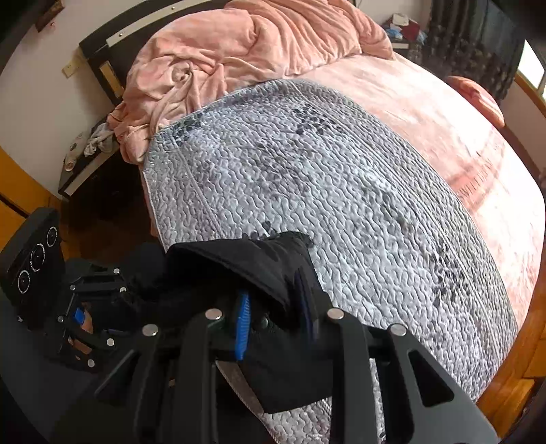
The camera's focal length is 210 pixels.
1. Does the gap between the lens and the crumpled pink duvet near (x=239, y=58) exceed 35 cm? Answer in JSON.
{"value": true}
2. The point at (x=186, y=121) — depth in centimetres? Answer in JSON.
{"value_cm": 60}
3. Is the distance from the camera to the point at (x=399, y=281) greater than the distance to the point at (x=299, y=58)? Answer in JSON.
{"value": false}
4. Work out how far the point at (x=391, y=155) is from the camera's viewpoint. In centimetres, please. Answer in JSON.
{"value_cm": 54}
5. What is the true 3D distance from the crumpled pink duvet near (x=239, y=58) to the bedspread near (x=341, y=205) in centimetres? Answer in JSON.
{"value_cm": 63}
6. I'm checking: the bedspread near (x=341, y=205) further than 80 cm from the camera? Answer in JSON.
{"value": false}
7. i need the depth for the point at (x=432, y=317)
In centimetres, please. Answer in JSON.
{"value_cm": 35}
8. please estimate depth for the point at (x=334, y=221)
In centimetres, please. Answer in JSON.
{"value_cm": 47}
